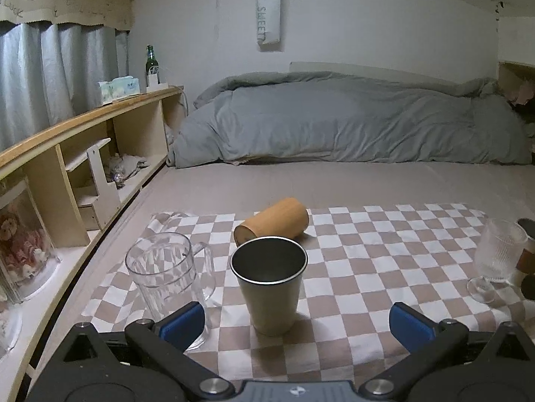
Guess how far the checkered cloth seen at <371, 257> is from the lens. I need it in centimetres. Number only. 46.9
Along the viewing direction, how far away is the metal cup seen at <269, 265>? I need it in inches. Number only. 13.6
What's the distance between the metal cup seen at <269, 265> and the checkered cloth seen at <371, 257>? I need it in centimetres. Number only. 20.3
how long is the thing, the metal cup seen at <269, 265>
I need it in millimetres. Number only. 116
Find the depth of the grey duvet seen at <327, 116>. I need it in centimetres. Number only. 109.3
